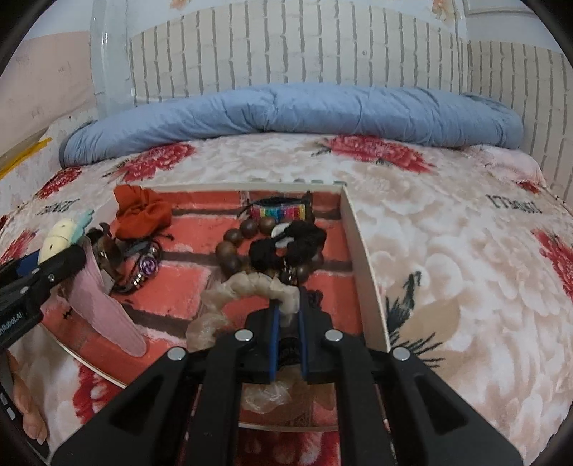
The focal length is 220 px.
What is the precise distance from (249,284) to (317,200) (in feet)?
0.573

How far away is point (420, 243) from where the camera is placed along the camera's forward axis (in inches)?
8.33

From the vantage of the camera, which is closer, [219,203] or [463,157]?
[219,203]

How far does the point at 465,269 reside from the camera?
6.81 inches

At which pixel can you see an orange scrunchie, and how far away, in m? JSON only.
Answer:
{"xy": [141, 212], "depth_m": 0.211}

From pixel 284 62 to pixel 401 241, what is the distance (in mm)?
969

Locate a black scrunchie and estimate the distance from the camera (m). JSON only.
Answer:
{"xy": [287, 244], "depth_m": 0.178}

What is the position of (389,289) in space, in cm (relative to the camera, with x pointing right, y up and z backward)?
(9.0, -4.7, -17.4)

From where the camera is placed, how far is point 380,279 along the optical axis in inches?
7.24

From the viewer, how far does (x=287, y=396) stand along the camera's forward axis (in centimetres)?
8.3

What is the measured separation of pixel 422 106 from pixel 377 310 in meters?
0.708

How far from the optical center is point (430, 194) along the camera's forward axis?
286mm

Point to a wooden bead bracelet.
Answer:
[229, 251]

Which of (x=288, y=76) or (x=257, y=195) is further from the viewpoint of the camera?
(x=288, y=76)

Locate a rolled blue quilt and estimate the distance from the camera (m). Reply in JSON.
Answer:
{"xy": [287, 111], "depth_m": 0.544}

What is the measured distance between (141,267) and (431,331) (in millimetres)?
253

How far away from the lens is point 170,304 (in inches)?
6.18

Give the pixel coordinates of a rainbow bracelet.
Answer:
[278, 212]

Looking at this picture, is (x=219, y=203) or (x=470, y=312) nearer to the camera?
(x=470, y=312)

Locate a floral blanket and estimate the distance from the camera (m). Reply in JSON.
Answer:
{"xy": [448, 251], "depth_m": 0.196}

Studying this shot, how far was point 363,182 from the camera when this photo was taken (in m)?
0.322

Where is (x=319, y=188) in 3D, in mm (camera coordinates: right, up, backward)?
(38, 55, -256)

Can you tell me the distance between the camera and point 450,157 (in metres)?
0.495
